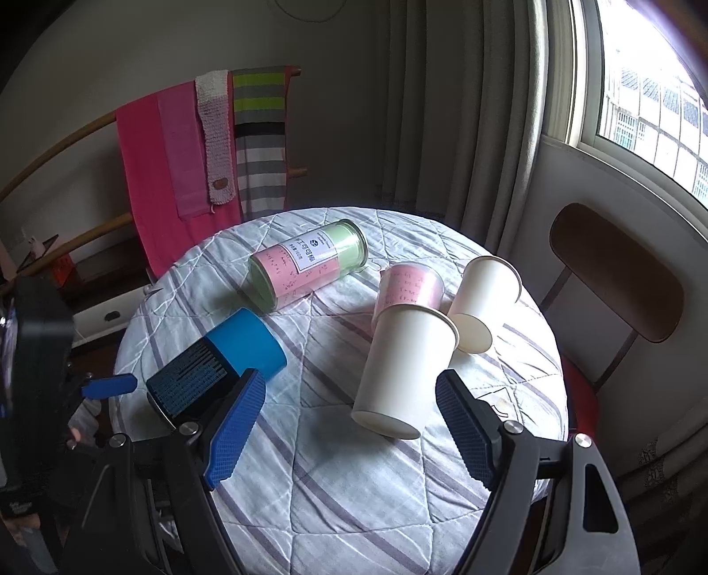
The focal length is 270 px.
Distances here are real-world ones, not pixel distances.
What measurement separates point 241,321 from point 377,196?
1406mm

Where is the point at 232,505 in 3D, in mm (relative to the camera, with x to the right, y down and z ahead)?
(-84, 145, 142)

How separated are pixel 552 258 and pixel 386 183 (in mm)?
844

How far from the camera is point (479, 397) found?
211mm

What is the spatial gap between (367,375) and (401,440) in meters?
0.061

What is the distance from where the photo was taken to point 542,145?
548 mm

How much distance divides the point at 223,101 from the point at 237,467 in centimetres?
109.6

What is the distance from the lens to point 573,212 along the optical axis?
49.1 centimetres

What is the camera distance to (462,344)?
0.243 metres

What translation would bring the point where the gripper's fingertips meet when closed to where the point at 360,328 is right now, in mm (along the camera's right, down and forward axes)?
(11, -10, 148)

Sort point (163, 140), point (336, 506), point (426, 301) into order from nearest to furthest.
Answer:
point (336, 506) < point (426, 301) < point (163, 140)

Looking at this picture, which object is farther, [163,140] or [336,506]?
[163,140]

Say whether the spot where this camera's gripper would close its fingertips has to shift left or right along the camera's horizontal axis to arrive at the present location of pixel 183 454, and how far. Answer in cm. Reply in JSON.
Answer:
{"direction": "left", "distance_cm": 4.9}

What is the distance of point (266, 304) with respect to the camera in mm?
305

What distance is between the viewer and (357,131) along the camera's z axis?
1.244 meters

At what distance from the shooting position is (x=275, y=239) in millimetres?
416

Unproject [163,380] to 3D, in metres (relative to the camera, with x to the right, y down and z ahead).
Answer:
(-0.133, 0.056, 0.157)

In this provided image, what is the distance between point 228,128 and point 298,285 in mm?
912

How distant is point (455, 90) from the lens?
2.249 ft

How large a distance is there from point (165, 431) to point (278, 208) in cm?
103.8

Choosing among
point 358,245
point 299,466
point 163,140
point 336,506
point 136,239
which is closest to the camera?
point 336,506

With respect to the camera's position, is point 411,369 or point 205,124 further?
point 205,124

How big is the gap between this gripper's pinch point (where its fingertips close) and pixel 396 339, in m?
0.070

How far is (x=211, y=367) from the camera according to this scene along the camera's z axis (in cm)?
17.3

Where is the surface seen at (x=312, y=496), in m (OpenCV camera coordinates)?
(-0.026, 0.135, 0.154)

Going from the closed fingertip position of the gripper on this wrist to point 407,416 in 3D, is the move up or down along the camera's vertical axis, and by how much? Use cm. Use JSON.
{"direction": "down", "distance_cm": 3.5}

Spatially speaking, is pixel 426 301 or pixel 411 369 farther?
pixel 426 301
